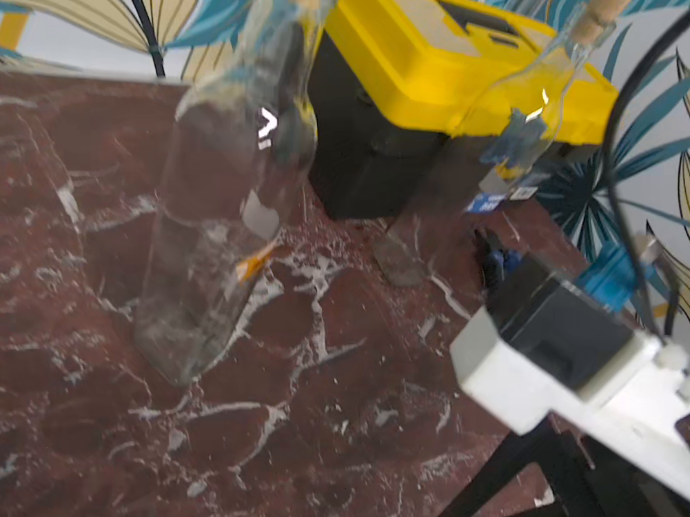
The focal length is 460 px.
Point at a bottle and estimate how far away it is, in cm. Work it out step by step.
Position in the image: (243, 128)
Edges: (179, 107), (315, 140)
Apparent span = sqrt((315 - 179)^2 + (140 - 107)^2) = 140 px
True span ≈ 6.1 cm
Distance = focal length * true span / apparent span = 460 * 6.1 / 140 = 20.0 cm
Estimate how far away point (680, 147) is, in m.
0.599
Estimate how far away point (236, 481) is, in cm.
30.4
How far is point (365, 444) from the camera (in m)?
0.356
